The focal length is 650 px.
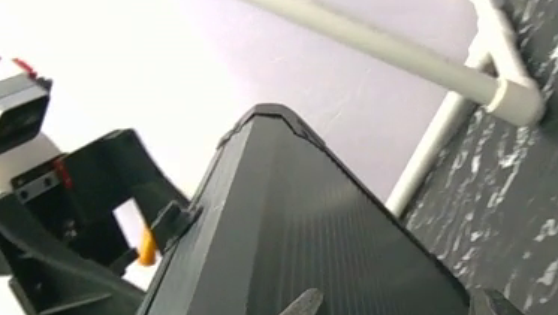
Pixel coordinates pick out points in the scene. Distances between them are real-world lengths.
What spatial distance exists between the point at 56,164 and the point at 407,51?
279mm

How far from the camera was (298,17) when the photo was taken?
1.781ft

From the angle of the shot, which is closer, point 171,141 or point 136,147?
point 136,147

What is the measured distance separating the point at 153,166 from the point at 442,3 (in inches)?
21.54

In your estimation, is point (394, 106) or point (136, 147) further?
point (394, 106)

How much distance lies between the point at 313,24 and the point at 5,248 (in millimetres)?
278

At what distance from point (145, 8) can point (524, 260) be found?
24.70 inches

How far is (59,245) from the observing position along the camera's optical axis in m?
0.424

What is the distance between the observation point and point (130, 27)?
36.38 inches

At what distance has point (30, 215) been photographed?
1.401ft

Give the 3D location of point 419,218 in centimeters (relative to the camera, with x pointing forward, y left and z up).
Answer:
(77.6, -17.2, -7.5)

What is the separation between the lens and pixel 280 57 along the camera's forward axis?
0.923 m

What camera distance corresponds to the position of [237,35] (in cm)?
91.8

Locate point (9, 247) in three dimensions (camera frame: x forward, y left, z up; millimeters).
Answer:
(423, 158, -55)

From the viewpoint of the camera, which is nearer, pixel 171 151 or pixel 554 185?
pixel 554 185

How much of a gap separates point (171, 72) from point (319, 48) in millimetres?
203

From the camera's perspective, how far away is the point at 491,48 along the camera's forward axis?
0.677 metres

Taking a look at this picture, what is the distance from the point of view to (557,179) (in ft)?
1.569

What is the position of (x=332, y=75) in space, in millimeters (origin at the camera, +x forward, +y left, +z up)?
(925, -78, 114)

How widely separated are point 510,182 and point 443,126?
220 mm

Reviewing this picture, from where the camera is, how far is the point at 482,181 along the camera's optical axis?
0.629m
